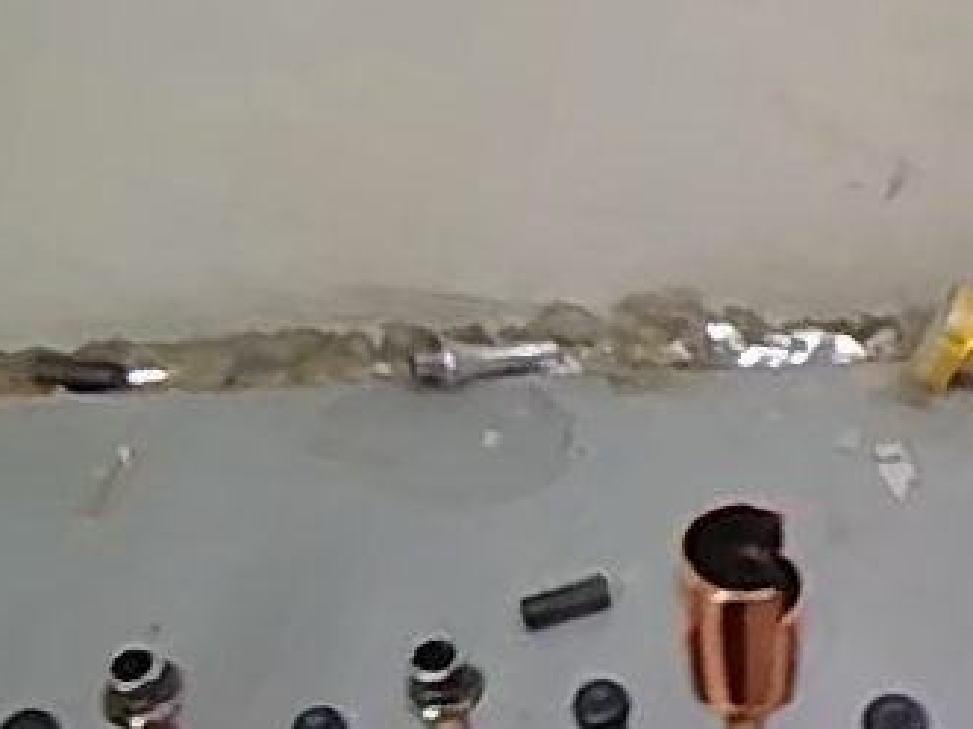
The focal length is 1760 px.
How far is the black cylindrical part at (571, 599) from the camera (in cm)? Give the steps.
Edges: (519, 617), (612, 589)
True span: about 4.9 cm
Span in pixels = sqrt((612 - 519)^2 + (617 - 589)^2) = 97 px
Depth = focal length * true span / span in pixels = 1760 * 4.9 / 97 = 88.9 cm
